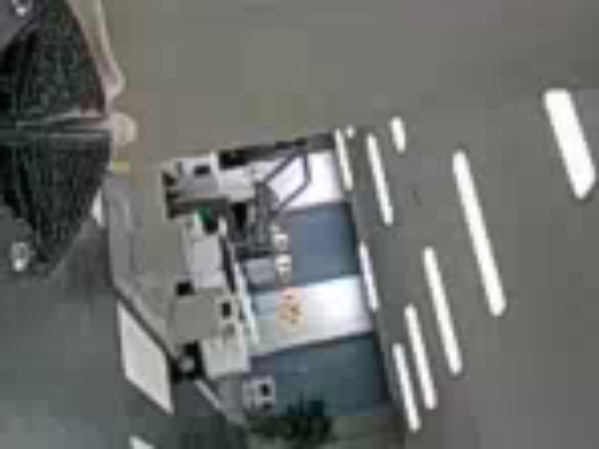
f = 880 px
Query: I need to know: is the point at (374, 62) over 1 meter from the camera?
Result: Yes.
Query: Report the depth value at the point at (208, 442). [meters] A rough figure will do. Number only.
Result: 10.2
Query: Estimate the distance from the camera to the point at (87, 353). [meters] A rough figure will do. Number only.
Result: 5.4
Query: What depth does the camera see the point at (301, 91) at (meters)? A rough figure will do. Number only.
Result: 2.6
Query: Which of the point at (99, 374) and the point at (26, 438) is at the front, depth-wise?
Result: point at (26, 438)
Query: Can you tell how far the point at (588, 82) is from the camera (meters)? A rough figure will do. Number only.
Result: 2.8
